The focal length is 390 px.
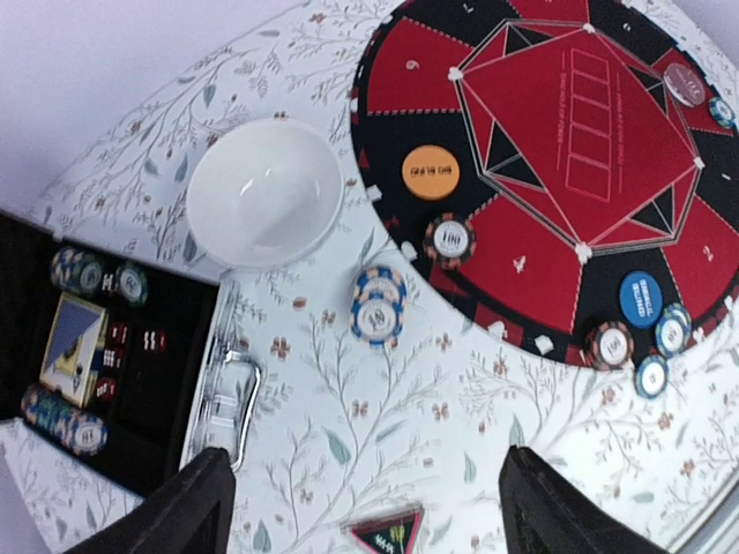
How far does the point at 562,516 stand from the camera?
6.0cm

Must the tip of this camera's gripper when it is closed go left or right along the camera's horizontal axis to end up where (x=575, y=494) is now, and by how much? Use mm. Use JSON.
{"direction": "right", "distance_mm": 43}

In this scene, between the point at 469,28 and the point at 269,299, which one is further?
the point at 469,28

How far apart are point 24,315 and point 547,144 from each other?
0.528 meters

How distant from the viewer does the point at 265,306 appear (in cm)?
31.4

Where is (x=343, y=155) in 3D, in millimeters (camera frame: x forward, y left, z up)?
(338, 20, 103)

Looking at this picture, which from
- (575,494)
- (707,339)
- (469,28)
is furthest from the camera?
(469,28)

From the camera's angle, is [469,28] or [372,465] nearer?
[372,465]

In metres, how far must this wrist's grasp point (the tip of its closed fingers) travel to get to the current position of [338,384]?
0.208

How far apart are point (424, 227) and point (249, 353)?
17.5cm

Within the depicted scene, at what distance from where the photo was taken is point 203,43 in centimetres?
36.4

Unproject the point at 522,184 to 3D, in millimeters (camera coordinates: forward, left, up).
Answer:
(320, -136, 76)

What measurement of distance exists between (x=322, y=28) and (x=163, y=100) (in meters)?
0.194

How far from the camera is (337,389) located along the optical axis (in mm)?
296

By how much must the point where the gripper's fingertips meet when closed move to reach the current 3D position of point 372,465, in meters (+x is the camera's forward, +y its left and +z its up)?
(0.188, -0.005, -0.099)

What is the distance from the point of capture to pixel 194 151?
35.2 cm

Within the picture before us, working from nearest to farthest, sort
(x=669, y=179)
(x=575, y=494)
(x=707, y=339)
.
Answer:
(x=575, y=494)
(x=707, y=339)
(x=669, y=179)

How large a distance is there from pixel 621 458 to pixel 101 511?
492 mm

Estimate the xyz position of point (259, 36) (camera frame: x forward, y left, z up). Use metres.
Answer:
(0.380, 0.121, 0.266)

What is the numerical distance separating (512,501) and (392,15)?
445mm

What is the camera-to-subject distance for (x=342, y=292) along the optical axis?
31.2cm

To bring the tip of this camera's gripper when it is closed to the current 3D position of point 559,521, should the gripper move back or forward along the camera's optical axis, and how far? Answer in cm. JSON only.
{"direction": "back", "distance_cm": 3.3}

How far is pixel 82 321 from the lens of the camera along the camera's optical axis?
0.970 feet

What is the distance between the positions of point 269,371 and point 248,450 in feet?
0.231

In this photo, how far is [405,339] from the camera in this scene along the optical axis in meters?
0.301

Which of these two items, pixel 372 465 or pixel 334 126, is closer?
pixel 372 465

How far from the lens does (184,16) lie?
1.045 ft
